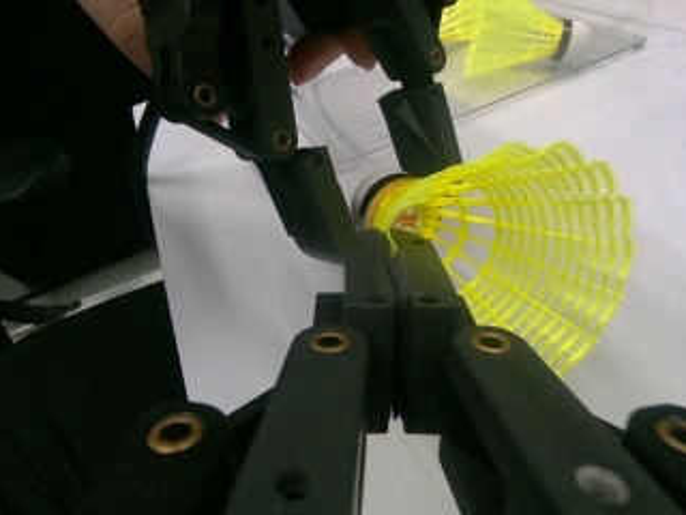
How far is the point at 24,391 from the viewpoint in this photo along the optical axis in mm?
275

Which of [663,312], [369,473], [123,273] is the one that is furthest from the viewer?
[123,273]

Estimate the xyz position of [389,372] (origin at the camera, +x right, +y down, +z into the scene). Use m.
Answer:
(0.008, 0.020, 0.081)

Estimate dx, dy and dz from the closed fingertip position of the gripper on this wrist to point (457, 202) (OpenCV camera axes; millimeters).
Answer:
(31, -26, 51)

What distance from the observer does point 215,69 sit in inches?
4.25

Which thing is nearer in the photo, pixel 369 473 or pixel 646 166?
pixel 369 473

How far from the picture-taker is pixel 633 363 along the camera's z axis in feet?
0.52

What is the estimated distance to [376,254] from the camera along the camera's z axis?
0.10 metres

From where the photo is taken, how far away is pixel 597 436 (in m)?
0.05

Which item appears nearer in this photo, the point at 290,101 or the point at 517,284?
the point at 290,101

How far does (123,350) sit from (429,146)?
0.761 ft

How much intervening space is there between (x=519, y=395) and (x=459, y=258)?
0.394ft

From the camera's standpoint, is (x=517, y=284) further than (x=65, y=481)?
No

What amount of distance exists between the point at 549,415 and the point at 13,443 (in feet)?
0.96

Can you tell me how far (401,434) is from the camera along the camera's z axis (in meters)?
0.16

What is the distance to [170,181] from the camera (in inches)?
12.53

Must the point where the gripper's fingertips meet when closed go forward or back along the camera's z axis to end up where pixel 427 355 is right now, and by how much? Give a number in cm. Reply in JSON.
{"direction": "back", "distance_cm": 3.4}

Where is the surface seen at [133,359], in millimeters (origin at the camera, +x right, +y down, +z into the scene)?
(-127, 62, 284)

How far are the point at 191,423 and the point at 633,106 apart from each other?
30.9 centimetres

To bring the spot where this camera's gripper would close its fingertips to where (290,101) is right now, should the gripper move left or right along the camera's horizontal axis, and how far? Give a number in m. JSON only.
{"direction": "left", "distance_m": 0.023}

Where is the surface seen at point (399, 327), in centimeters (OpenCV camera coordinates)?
(1.0, 1.2, 8.3)

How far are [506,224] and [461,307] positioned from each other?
0.295ft

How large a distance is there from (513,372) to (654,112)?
273mm

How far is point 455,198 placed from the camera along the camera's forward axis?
16.4cm

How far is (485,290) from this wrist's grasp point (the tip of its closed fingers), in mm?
69

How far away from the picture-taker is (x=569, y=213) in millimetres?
141

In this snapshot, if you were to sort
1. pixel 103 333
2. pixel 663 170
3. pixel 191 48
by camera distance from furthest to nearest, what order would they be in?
pixel 103 333, pixel 663 170, pixel 191 48
